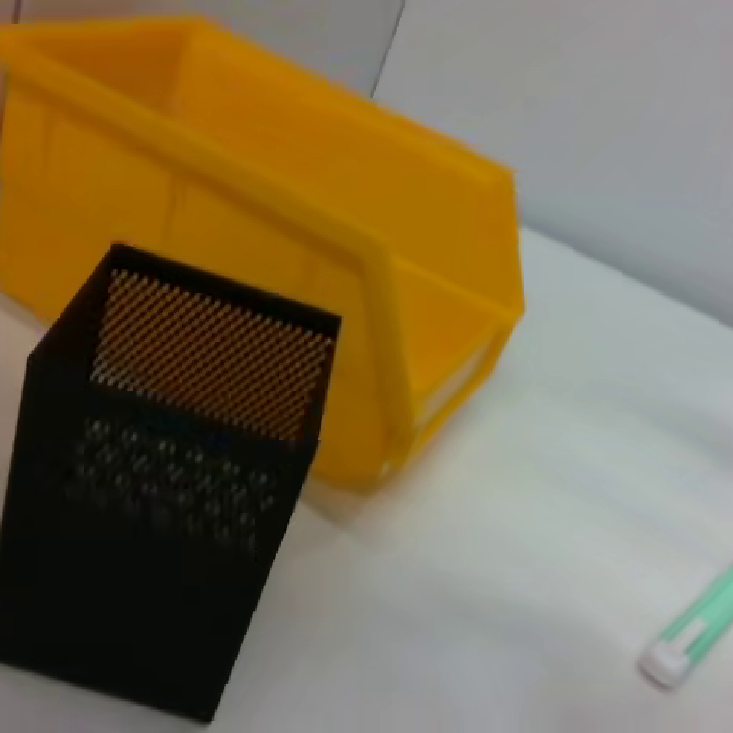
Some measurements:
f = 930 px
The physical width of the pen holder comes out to 70 mm.
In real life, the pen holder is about 127 mm long.
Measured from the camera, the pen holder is 300 mm away.
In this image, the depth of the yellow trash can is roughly 340 mm.
